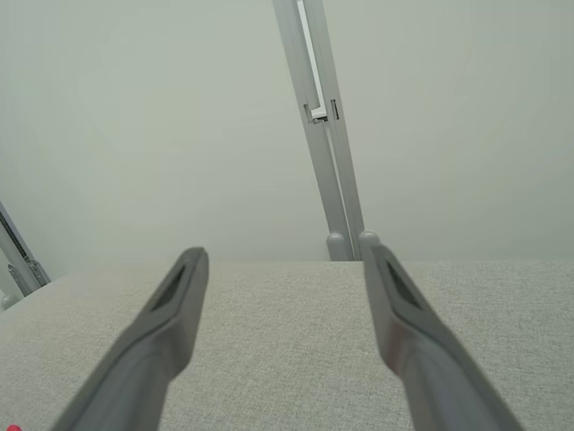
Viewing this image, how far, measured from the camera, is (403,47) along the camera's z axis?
62.5 centimetres

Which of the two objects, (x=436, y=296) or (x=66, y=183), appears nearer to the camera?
(x=436, y=296)

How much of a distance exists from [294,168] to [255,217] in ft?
0.508

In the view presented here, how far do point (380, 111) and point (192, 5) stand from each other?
1.274ft

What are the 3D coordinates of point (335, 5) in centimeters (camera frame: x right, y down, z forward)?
(7.7, -33.2, 63.1)

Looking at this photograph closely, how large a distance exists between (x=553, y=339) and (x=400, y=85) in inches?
18.51

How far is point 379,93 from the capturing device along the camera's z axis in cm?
66.7

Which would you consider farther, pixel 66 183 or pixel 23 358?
pixel 66 183

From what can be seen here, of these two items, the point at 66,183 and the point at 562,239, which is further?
the point at 66,183

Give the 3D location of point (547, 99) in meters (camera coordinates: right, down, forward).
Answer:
(0.383, -0.170, 0.590)

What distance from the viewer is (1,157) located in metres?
1.066

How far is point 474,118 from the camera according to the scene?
63.4 cm

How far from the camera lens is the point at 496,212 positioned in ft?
2.255

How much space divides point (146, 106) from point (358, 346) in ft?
2.335

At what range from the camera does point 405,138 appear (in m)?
0.686

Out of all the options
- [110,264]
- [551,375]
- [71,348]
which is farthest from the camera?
[110,264]

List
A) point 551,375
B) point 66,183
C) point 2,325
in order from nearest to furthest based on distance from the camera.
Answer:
point 551,375 → point 2,325 → point 66,183

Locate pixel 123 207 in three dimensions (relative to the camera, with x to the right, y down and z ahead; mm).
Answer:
(-421, -20, 996)

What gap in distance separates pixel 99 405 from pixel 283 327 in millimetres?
320

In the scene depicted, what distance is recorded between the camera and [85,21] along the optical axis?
2.595ft

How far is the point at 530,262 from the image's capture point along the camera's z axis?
0.404 meters

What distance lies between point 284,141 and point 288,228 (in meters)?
0.193

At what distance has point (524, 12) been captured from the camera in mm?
553
